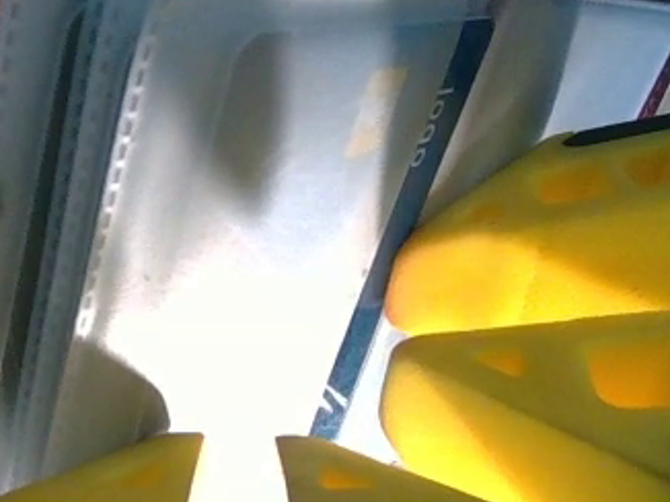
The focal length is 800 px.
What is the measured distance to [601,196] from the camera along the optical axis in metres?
0.121

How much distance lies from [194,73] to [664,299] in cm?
8.5

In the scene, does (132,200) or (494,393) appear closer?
(132,200)

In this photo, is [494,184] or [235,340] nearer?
[235,340]

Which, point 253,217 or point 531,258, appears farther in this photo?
point 531,258

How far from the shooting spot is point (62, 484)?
75 mm

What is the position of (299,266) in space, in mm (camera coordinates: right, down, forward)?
(-5, 2, 100)

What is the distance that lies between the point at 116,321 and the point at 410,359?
0.129 ft

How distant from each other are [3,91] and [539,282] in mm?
86

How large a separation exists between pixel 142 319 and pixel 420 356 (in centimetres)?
3.6

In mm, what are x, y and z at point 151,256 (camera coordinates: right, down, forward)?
(-18, 1, 77)

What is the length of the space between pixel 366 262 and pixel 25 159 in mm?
61

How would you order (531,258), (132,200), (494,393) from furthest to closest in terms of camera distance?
(531,258), (494,393), (132,200)

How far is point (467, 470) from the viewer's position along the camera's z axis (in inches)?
3.93

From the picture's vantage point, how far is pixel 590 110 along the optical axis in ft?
0.485

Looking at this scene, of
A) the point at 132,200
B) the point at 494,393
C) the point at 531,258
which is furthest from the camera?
the point at 531,258

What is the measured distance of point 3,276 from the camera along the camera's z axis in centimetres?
6.8

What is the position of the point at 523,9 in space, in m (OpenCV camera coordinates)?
(0.026, -0.033, 0.112)

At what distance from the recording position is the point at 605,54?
0.140m

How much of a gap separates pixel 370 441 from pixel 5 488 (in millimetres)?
83

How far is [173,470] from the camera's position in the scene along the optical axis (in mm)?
79

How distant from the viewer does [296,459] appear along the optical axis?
0.083 metres

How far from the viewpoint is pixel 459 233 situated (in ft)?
0.394
